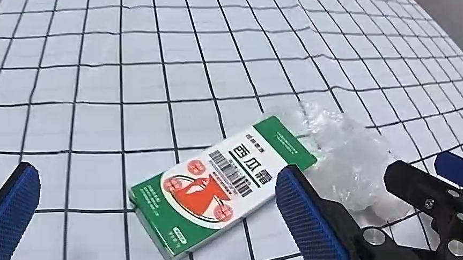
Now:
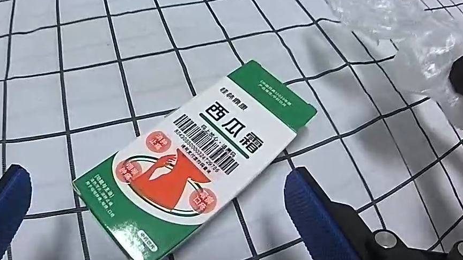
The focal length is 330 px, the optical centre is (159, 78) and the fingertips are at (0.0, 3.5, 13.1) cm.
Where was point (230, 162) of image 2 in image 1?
[246, 189]
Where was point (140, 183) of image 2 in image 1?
[180, 194]
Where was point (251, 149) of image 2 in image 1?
[263, 182]
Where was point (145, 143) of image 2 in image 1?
[186, 167]
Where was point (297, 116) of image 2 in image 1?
[301, 162]
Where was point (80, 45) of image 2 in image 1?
[137, 84]
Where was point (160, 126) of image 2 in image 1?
[198, 156]
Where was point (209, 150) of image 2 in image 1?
[232, 178]
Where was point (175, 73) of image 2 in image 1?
[212, 118]
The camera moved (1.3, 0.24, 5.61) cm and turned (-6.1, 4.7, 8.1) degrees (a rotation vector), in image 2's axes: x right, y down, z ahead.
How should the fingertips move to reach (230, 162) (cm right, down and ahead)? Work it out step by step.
Match in image 1: (246, 189)
Lens distortion: too large to triangulate
Estimated depth ≈ 14.3 cm
Right of the camera ≈ 3.2 cm
Down from the camera ≈ 3.8 cm
Offset = (right, down, depth) - fingertips = (3.2, 3.8, 14.3) - (0.0, 3.5, 13.1) = (3.2, 0.3, 1.2) cm
Between the fingers? maybe
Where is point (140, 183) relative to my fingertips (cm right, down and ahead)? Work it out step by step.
Match in image 1: (180, 194)
Lens distortion: too large to triangulate
Estimated depth ≈ 13.7 cm
Right of the camera = (x - centre x) * depth / focal length = (140 - 159) * 13.7 / 330 = -0.8 cm
Down from the camera = (y - centre y) * depth / focal length = (183 - 78) * 13.7 / 330 = 4.4 cm
Offset = (right, down, depth) - fingertips = (-0.8, 4.4, 13.7) - (0.0, 3.5, 13.1) = (-0.8, 0.9, 0.6) cm
Between the fingers? maybe
